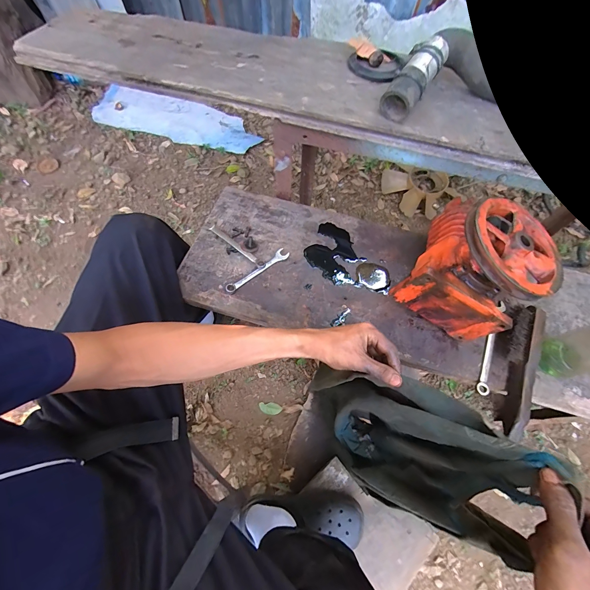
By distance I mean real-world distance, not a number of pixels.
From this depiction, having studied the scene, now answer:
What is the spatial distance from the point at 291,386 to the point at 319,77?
0.761 m

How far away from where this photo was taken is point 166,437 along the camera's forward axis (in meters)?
0.413

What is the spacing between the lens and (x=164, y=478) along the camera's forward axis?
390 mm

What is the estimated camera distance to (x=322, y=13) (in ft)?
3.859

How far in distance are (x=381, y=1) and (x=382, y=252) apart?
122.3cm

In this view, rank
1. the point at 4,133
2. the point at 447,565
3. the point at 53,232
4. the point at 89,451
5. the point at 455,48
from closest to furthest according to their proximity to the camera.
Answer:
the point at 89,451 < the point at 455,48 < the point at 447,565 < the point at 53,232 < the point at 4,133

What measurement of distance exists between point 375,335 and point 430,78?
399 millimetres

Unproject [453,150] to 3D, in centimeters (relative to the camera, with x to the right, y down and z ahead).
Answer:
(25.0, -22.9, 44.3)

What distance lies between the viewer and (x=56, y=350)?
0.243 m

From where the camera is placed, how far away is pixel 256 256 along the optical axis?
0.553 meters

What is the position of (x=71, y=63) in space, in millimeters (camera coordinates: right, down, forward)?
(-388, -402, 486)

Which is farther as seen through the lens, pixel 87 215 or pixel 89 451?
pixel 87 215

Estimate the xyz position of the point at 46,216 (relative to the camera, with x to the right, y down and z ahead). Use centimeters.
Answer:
(-94.7, -29.9, 106.7)

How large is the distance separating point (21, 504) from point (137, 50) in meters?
0.688

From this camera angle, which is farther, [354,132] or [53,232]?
[53,232]

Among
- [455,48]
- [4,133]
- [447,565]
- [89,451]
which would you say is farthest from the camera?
[4,133]

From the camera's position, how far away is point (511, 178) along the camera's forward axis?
0.469 meters

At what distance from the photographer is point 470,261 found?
0.408 meters

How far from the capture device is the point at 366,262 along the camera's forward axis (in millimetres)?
568

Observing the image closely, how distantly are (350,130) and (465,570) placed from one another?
103.5cm

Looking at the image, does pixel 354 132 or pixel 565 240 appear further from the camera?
pixel 565 240

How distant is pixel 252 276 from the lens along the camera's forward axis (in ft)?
1.764

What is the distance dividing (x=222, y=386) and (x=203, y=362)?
54.6 centimetres
